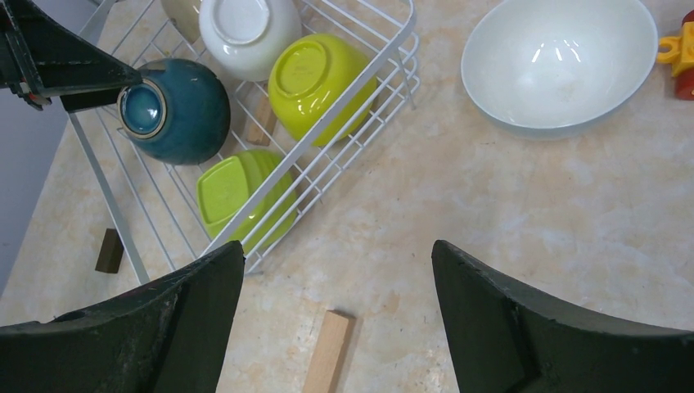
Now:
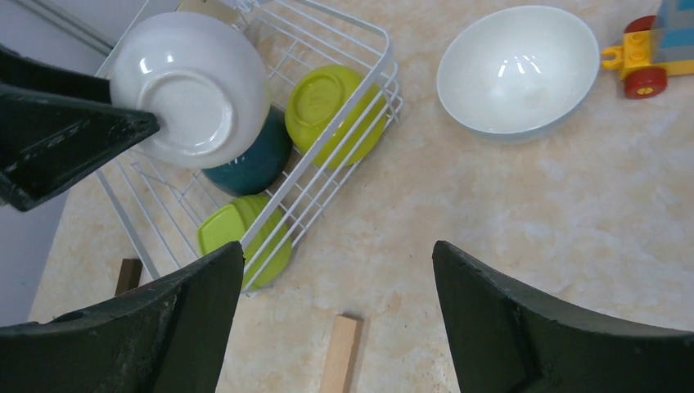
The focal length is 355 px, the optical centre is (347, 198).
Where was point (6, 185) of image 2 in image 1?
moved
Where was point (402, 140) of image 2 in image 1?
[414, 125]
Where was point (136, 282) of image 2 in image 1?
[119, 255]
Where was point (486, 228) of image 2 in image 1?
[500, 231]
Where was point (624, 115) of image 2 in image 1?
[671, 118]
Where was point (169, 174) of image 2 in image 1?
hidden
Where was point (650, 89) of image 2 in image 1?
out of view
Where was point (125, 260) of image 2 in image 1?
[109, 230]
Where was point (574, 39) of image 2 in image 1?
[629, 24]
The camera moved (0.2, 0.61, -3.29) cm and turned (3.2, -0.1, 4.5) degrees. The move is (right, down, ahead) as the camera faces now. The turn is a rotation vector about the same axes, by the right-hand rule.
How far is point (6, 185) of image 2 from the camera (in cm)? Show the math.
Match in image 1: it moved, so can't triangulate
Depth ≈ 18.4 cm
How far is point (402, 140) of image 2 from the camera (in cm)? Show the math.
Match in image 1: (414, 125)
Lens distortion: small
With the camera's turn undone = (414, 125) rotated by (-3.2, 0.1, -4.5) degrees = (409, 140)
Disparity in x = 409 - 402 = 7 px, too small to triangulate
Depth ≈ 38.5 cm
